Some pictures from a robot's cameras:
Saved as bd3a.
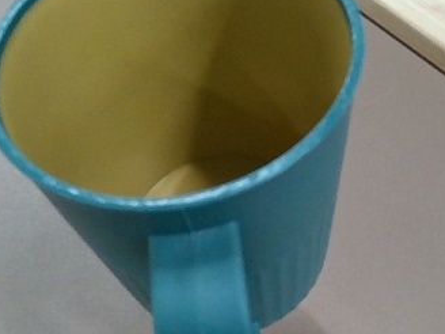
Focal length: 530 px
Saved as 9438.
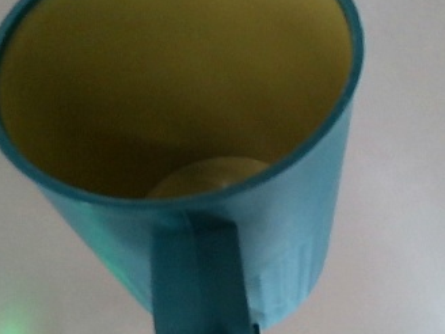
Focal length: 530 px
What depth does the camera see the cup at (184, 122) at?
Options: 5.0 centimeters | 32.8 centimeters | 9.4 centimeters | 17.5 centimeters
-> 17.5 centimeters
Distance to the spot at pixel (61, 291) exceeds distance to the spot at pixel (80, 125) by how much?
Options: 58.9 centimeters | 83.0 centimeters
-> 58.9 centimeters
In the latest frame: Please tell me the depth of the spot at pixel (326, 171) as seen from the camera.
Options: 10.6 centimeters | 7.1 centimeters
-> 10.6 centimeters
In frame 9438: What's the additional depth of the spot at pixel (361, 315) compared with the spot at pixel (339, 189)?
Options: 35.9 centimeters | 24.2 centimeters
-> 24.2 centimeters
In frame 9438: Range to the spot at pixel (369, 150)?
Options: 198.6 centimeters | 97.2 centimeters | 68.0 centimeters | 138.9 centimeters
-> 68.0 centimeters
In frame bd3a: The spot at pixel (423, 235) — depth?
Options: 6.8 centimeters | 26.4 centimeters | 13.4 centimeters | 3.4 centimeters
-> 26.4 centimeters
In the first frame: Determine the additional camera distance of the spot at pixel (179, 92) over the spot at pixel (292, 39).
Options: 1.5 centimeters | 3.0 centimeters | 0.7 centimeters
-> 3.0 centimeters
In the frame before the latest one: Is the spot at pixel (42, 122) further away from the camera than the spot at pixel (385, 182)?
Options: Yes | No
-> No
